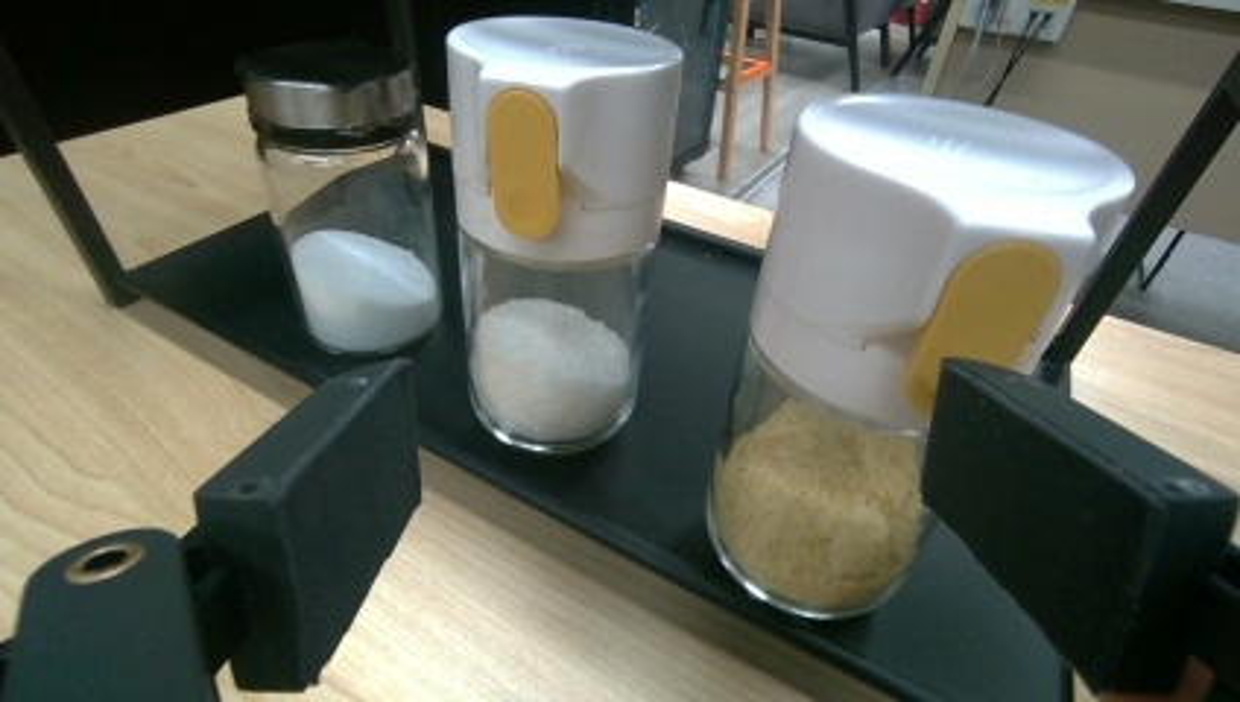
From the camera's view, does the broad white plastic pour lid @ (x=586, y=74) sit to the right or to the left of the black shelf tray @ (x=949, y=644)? left
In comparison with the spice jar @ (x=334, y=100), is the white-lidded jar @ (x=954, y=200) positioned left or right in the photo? right
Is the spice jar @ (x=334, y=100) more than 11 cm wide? No.
